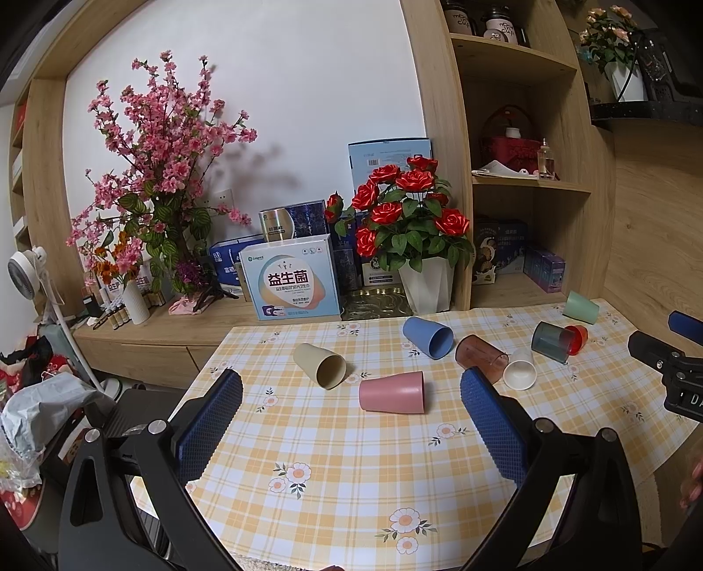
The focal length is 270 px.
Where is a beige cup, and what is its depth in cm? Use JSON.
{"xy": [330, 369], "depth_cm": 53.3}
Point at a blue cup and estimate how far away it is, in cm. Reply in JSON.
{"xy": [433, 337], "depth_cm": 57.1}
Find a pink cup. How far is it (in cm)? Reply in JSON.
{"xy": [396, 393], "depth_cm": 40.4}
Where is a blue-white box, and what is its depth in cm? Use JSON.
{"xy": [291, 280], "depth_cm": 78.6}
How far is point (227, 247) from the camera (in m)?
0.965
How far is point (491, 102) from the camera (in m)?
0.705
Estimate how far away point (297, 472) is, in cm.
34.1
